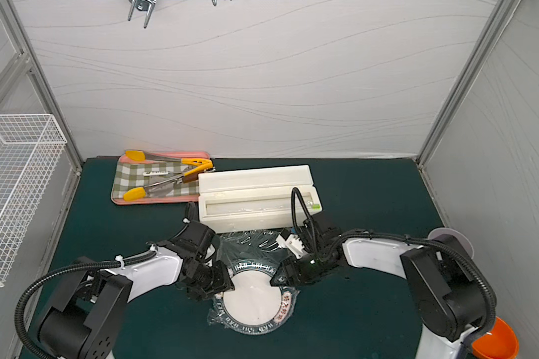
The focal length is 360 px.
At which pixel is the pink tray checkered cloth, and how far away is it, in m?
(158, 179), 1.172 m
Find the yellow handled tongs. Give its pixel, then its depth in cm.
(191, 169), 116.4 cm
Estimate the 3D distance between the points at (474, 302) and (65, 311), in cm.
55.9
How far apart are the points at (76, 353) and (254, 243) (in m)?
0.611
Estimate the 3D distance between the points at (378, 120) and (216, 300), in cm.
76.1
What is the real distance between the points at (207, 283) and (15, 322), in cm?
41.9
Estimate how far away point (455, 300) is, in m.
0.508
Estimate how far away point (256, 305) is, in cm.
89.3
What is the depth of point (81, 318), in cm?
48.4
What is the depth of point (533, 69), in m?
0.834
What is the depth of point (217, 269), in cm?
84.0
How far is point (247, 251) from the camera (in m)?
0.983
